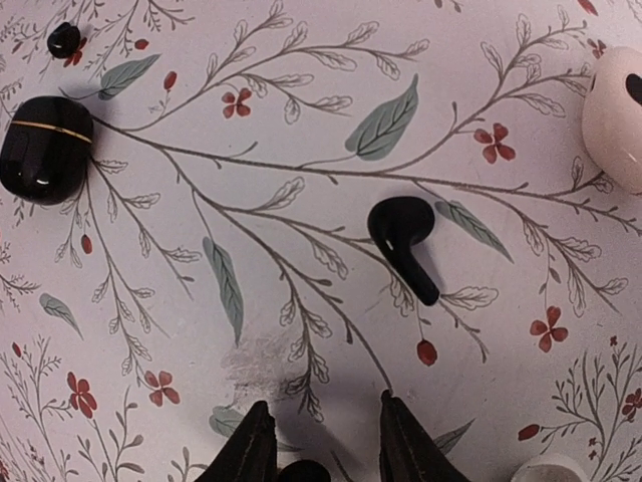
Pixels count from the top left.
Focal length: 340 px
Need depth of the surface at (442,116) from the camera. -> 3.9 inches.
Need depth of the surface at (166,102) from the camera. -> 4.4 inches.
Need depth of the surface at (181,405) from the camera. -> 4.0 inches.
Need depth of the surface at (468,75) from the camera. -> 3.9 inches.
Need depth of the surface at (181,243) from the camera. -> 4.2 inches.
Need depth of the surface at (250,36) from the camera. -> 4.4 inches.
